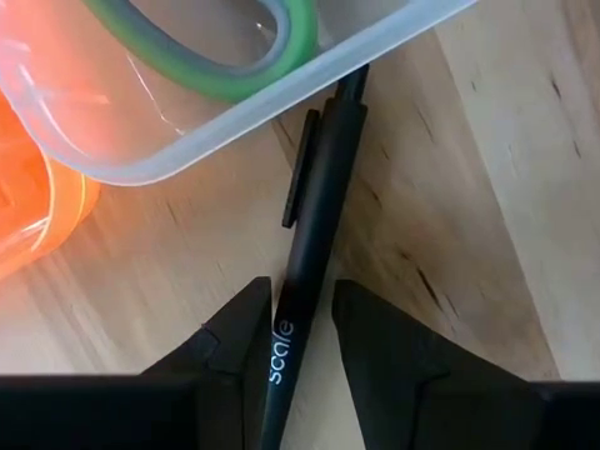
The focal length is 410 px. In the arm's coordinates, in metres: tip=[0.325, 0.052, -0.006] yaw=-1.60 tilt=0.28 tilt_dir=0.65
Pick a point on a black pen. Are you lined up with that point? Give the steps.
Black pen: pixel (308, 238)
Going straight down, the gripper lands at: (311, 299)
Gap right in the picture ≈ 0.000 m
Gap up in the picture ≈ 0.018 m
Picture right, in the arm's axes = (cos(yaw), sin(yaw)) = (cos(-1.60), sin(-1.60)) = (-0.029, -1.000)
Picture up, in the arm's axes = (-sin(yaw), cos(yaw)) = (1.000, -0.029)
Move = gap right · picture right + gap up · picture up = 0.000 · (-0.029, -1.000) + 0.018 · (1.000, -0.029) = (0.018, -0.001) m
Goal = tip + move = (0.325, 0.052) + (0.018, -0.001) = (0.343, 0.051) m
Distance to move = √(0.018² + (-0.001)²) = 0.018 m
Lined up (within 0.02 m)? 0.018 < 0.02, so yes
